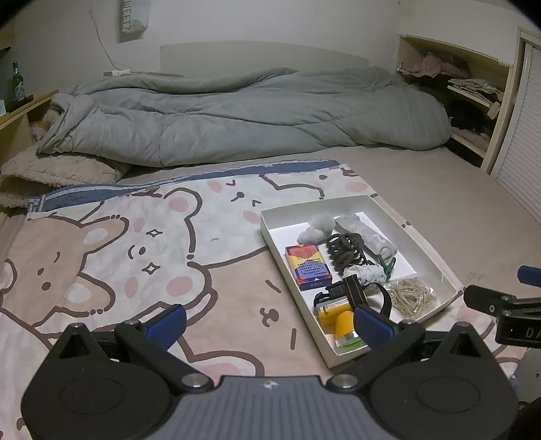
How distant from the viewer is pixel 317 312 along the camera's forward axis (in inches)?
14.33

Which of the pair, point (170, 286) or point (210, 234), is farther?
point (210, 234)

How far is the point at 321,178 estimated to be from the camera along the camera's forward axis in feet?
2.281

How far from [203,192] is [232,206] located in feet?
0.272

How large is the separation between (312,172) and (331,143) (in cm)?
28.5

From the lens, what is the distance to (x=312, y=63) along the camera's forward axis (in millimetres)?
1188

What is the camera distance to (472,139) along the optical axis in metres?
0.997

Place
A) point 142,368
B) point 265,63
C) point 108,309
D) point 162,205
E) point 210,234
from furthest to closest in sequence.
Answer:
point 265,63, point 162,205, point 210,234, point 108,309, point 142,368

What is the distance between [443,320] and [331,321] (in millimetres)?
223

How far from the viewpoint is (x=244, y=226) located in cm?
53.3

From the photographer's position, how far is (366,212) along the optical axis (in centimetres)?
58.4

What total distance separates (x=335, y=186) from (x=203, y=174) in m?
0.362

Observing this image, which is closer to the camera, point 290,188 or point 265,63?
point 290,188

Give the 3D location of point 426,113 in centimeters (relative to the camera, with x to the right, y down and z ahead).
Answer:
(77.2, -55.7, 101.8)

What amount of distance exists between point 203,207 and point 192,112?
0.443 meters

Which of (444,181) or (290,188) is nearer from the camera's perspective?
(290,188)

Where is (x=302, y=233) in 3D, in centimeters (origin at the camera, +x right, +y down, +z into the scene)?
(6.2, 2.6, 49.1)

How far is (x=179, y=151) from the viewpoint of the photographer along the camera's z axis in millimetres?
730

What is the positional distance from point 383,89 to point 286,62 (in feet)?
1.717

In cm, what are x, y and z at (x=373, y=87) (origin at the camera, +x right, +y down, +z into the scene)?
(53.7, -71.4, 113.2)

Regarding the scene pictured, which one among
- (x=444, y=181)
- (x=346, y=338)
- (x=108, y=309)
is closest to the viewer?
(x=346, y=338)

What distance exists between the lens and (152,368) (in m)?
0.062

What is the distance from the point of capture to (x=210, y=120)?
784 mm
